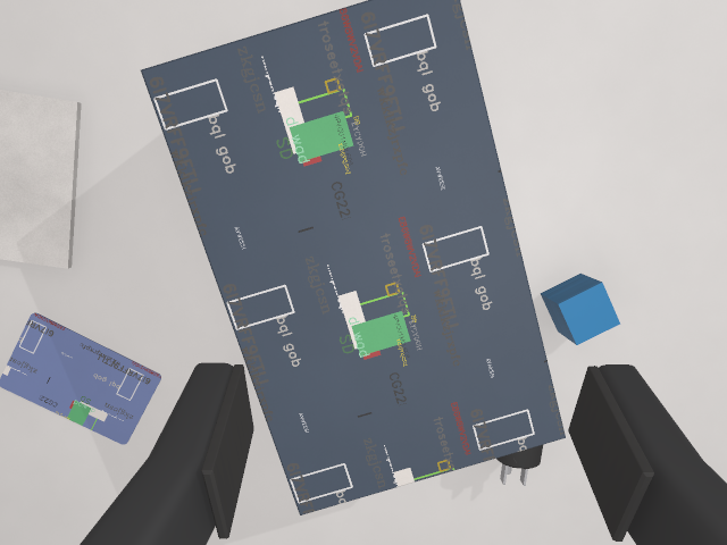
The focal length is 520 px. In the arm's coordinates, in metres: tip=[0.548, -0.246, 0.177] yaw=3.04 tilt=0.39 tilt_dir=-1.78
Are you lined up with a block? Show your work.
Block: pixel (581, 308)
Where the gripper would land: (377, 285)
Gap right in the image ≈ 0.122 m
Gap up in the image ≈ -0.027 m
Image right, in the arm's axes = (cos(yaw), sin(yaw)) = (cos(3.04), sin(3.04)) = (-0.995, 0.101)
Image up, in the arm's axes = (-sin(yaw), cos(yaw)) = (-0.101, -0.995)
Move = gap right × image right + gap up × image up = 0.122 × (-0.995, 0.101) + (-0.027) × (-0.101, -0.995) = (-0.119, 0.039) m
New position = tip + move = (0.548, -0.246) + (-0.119, 0.039) = (0.429, -0.207) m
Length of the move = √((-0.119)² + 0.039²) = 0.125 m
Lined up (within 0.02 m)? 0.125 ≥ 0.02, so no
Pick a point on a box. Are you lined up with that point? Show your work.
Box: pixel (362, 244)
Where the gripper would land: (377, 285)
Gap right in the image ≈ -0.006 m
Gap up in the image ≈ 0.018 m
Image right, in the arm's axes = (cos(yaw), sin(yaw)) = (cos(3.04), sin(3.04)) = (-0.995, 0.101)
Image up, in the arm's axes = (-sin(yaw), cos(yaw)) = (-0.101, -0.995)
Move = gap right × image right + gap up × image up = -0.006 × (-0.995, 0.101) + 0.018 × (-0.101, -0.995) = (0.004, -0.019) m
New position = tip + move = (0.548, -0.246) + (0.004, -0.019) = (0.552, -0.265) m
Length of the move = √(0.004² + (-0.019)²) = 0.019 m
Lined up (within 0.02 m)? 0.019 < 0.02, so yes
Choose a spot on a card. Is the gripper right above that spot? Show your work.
Card: pixel (78, 379)
Where the gripper would land: (377, 285)
Gap right in the image ≈ -0.178 m
Gap up in the image ≈ -0.078 m
Image right, in the arm's axes = (cos(yaw), sin(yaw)) = (cos(3.04), sin(3.04)) = (-0.995, 0.101)
Image up, in the arm's axes = (-sin(yaw), cos(yaw)) = (-0.101, -0.995)
Move = gap right × image right + gap up × image up = -0.178 × (-0.995, 0.101) + (-0.078) × (-0.101, -0.995) = (0.185, 0.060) m
New position = tip + move = (0.548, -0.246) + (0.185, 0.060) = (0.733, -0.186) m
Length of the move = √(0.185² + 0.060²) = 0.194 m
Lined up (within 0.02 m)? 0.194 ≥ 0.02, so no
